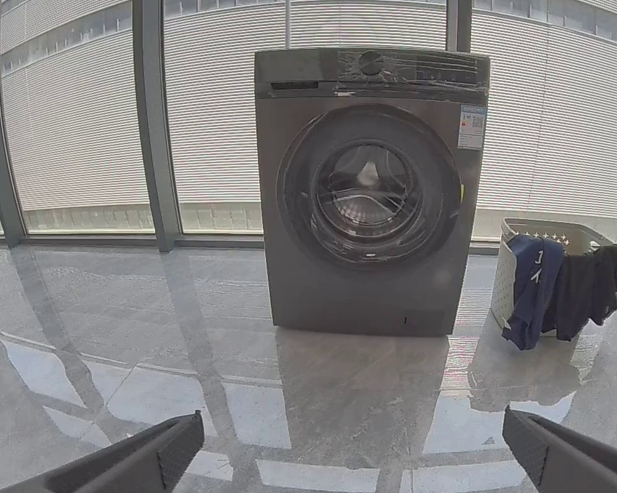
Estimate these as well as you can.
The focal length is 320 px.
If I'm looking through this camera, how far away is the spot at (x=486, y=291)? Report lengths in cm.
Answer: 121.7 cm.
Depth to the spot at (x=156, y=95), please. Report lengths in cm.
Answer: 149.6 cm.
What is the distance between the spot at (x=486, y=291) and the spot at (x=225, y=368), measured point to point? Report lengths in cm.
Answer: 105.9 cm.
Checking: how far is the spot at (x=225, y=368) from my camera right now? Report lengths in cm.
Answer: 90.2 cm.
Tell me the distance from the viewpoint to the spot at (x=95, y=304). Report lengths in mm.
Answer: 1251 mm.
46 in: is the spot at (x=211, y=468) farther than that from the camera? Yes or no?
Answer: No.
